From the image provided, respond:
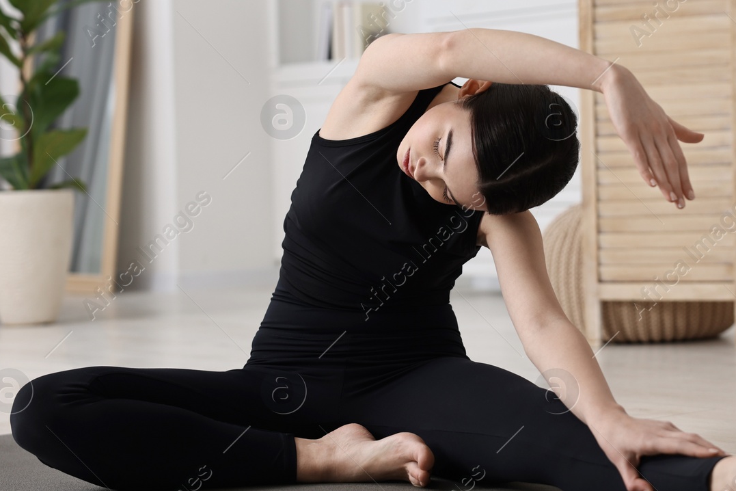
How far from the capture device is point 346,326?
1.56 m

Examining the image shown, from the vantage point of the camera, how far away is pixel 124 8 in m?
5.21

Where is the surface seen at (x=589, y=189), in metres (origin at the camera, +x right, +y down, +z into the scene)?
(0.58, -0.15, 3.20)

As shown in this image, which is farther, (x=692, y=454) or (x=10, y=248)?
(x=10, y=248)

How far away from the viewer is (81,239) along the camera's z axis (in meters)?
5.39

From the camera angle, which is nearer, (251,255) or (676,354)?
(676,354)

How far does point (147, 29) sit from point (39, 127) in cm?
126

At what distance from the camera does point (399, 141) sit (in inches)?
57.6

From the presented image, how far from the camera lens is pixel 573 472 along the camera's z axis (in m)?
1.31

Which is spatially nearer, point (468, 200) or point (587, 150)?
point (468, 200)

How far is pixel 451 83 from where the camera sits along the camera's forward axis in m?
1.50

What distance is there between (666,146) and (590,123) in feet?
7.07

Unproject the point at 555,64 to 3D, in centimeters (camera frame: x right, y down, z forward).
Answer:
(17, -17, 112)

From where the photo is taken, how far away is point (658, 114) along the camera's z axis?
1089mm

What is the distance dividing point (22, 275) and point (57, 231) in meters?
0.18

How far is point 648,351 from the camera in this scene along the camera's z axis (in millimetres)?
3004

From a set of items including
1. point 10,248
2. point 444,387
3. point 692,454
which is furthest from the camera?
point 10,248

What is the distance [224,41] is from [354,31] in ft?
1.96

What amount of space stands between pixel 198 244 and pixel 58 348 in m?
1.94

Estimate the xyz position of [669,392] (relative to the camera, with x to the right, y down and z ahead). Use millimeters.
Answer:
(579, 283, 2317)

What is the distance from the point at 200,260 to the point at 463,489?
3.87 metres

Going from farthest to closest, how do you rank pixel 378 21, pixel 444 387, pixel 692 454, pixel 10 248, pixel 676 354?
pixel 378 21, pixel 10 248, pixel 676 354, pixel 444 387, pixel 692 454

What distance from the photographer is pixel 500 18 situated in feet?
14.2
